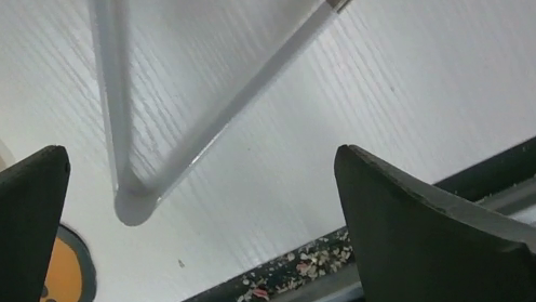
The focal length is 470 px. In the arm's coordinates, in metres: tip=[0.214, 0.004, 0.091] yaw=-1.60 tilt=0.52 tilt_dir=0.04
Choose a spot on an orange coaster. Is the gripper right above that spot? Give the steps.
Orange coaster: pixel (68, 289)
Spot straight below the gripper: (209, 71)
Gap right in the image ≈ -0.087 m
Gap up in the image ≈ -0.143 m
Image right, in the arm's axes = (cos(yaw), sin(yaw)) = (cos(-1.60), sin(-1.60)) = (-0.029, -1.000)
Image up, in the arm's axes = (-sin(yaw), cos(yaw)) = (1.000, -0.029)
Move = gap right · image right + gap up · image up = -0.087 · (-0.029, -1.000) + (-0.143) · (1.000, -0.029) = (-0.140, 0.091) m
Target = tip + move = (0.214, 0.004) + (-0.140, 0.091) = (0.074, 0.095) m
Distance to move = √((-0.140)² + 0.091²) = 0.167 m
Lined up (within 0.02 m)? 0.167 ≥ 0.02, so no
